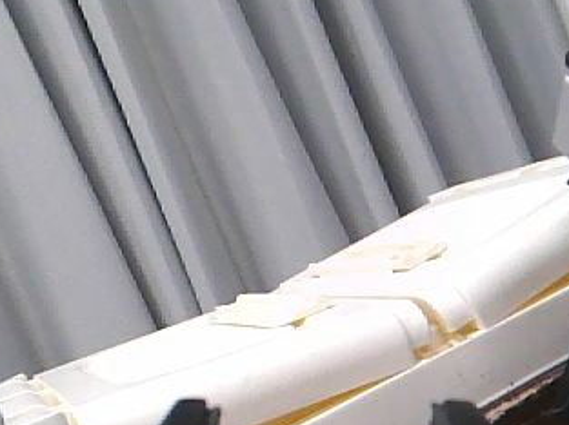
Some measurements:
depth at the spot at pixel x=484, y=135	103 centimetres
farther target (the spot at pixel x=428, y=336, the spot at pixel x=129, y=11)	the spot at pixel x=129, y=11
the spot at pixel x=251, y=166 to the spot at pixel x=428, y=336 dist	55 centimetres
dist the spot at pixel x=6, y=340 to the spot at pixel x=484, y=135	56 centimetres
farther-by the spot at pixel x=251, y=166 vs the spot at pixel x=371, y=371	55 centimetres
